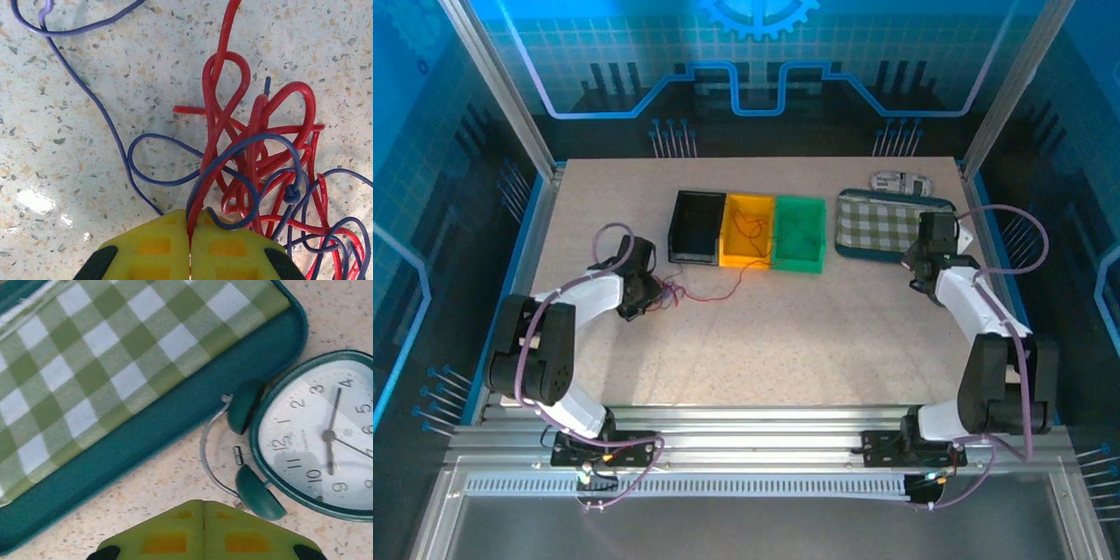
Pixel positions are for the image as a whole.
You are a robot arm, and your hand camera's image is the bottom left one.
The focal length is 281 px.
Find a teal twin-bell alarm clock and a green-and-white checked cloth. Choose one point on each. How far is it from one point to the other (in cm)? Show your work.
Teal twin-bell alarm clock: at (330, 438), depth ≈ 14.8 cm
Green-and-white checked cloth: at (114, 345), depth ≈ 22.8 cm
Offset across the image ≈ 15.5 cm
Depth offset = 22.8 − 14.8 = 8.0 cm
Distance = √(offset across the image² + depth offset²) = √(15.5² + 8.0²) = 17.4 cm
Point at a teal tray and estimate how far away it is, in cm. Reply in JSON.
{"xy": [151, 429], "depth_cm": 20.9}
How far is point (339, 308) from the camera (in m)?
0.21
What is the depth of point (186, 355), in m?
0.21
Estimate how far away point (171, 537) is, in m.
0.07
